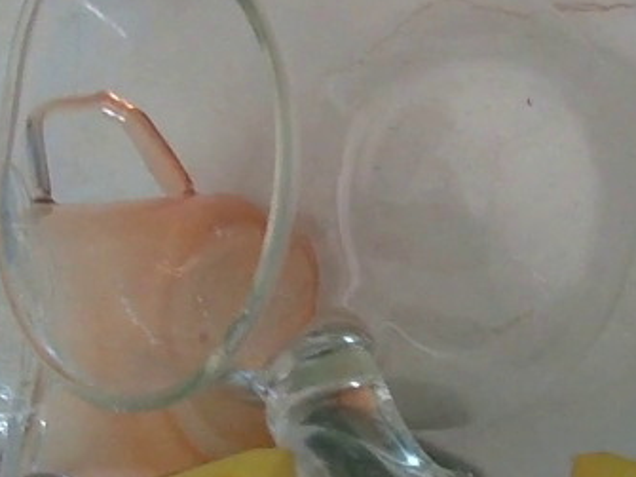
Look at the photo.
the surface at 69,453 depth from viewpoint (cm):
19.9
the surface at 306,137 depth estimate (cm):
25.5
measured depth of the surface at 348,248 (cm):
23.8
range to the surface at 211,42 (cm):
29.6
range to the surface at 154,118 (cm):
32.0
